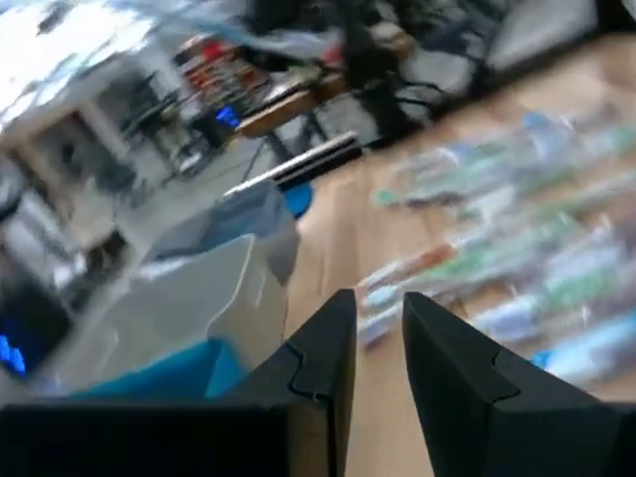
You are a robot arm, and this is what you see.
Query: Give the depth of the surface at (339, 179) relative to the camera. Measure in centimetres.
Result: 71
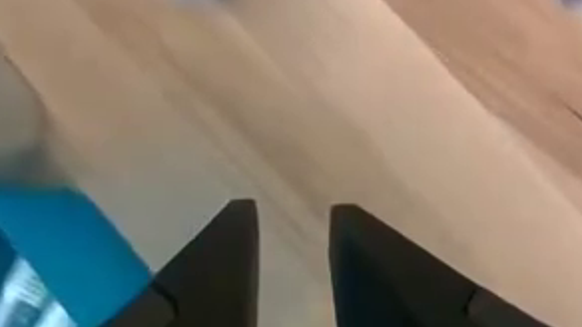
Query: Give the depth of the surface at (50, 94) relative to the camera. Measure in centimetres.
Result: 26
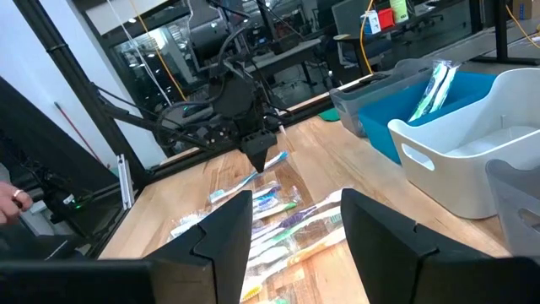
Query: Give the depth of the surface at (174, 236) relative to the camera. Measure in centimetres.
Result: 47
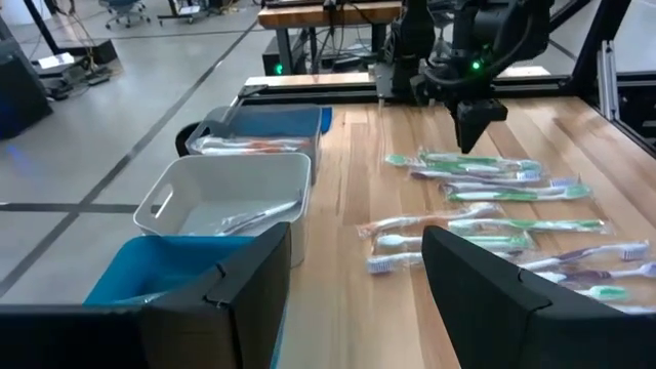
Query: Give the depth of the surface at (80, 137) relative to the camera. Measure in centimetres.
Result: 262
